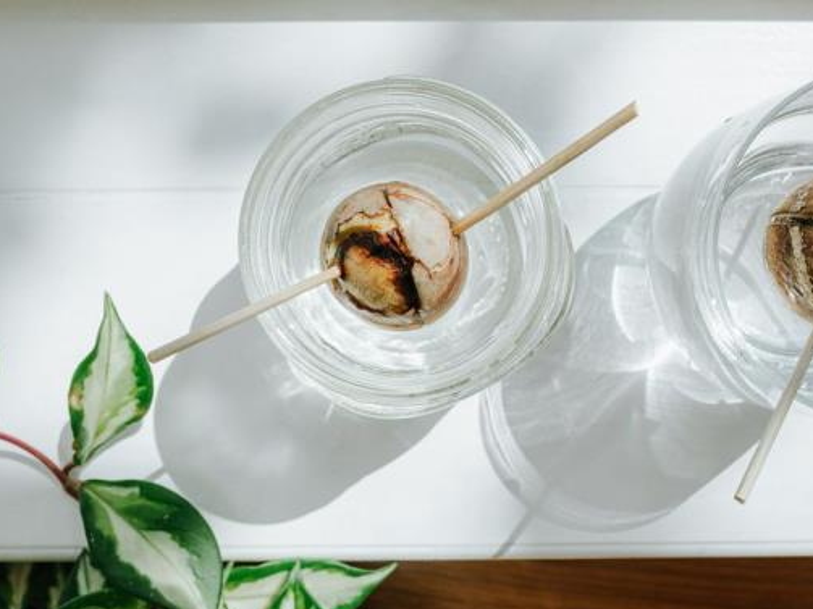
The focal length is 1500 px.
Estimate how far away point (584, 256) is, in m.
0.443
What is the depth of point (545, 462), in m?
0.441
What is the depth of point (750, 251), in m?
0.434
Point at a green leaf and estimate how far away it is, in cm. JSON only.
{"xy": [107, 388], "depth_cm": 39.9}
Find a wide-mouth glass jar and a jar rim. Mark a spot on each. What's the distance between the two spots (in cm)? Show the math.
Wide-mouth glass jar: at (443, 168), depth ≈ 43.0 cm
Jar rim: at (543, 247), depth ≈ 40.5 cm
Offset across the image ≈ 3.7 cm
Depth offset = 43.0 − 40.5 = 2.5 cm
Total distance = √(offset across the image² + depth offset²) = √(3.7² + 2.5²) = 4.5 cm
